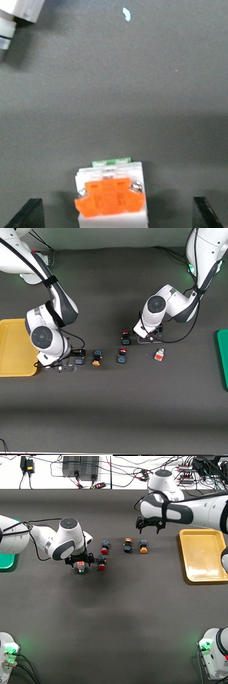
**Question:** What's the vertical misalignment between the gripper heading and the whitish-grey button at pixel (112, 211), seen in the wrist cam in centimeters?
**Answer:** 1.5cm up.

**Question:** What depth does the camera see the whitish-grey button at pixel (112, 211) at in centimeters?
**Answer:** Around 13.6cm.

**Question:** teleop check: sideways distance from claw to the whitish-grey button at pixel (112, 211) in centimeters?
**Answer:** 0.2cm to the left.

